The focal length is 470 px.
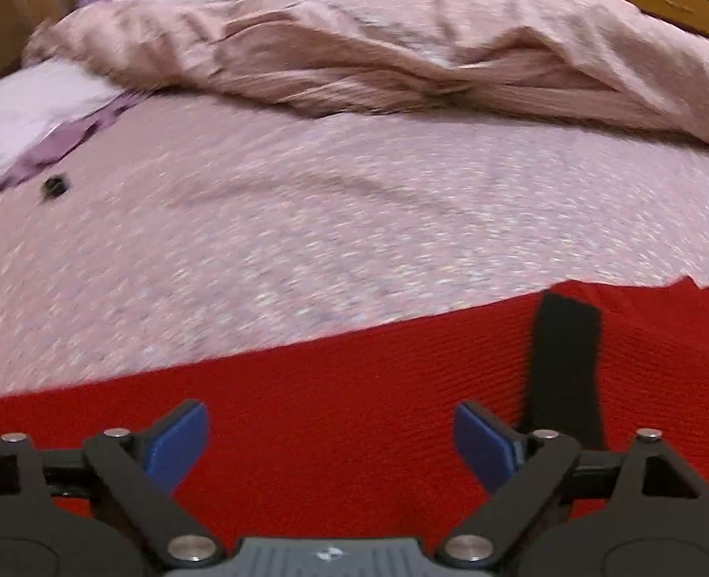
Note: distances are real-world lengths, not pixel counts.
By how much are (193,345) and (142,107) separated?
0.55m

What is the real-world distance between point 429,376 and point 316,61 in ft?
1.56

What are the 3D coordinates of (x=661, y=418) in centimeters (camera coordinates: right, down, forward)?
(15.7, 6.5, 19.6)

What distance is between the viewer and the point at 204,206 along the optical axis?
39.0cm

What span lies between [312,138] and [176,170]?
15.3cm

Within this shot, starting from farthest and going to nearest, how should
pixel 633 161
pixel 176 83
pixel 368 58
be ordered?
pixel 176 83 → pixel 368 58 → pixel 633 161

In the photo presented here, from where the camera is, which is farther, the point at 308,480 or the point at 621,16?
the point at 621,16

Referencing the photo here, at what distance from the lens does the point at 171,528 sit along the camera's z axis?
2.42 inches

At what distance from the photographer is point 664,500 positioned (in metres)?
0.06

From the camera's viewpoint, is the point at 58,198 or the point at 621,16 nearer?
the point at 58,198

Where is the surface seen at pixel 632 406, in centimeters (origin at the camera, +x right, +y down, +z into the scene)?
(14.1, 5.9, 20.3)

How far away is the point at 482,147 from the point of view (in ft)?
1.60

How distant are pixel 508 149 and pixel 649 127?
0.25 m

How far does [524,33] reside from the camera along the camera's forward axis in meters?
0.48

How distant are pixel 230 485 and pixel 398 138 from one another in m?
0.42

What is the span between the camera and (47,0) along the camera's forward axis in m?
0.81

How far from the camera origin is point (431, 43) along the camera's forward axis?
53.7cm

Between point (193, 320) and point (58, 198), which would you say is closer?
point (193, 320)

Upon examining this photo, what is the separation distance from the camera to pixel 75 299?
0.29 metres

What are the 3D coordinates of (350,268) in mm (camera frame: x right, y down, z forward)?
(-3, -14, 321)

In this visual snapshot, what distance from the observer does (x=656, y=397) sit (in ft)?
0.67

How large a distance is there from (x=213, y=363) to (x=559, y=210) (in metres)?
0.32

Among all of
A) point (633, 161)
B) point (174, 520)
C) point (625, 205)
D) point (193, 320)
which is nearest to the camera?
point (174, 520)
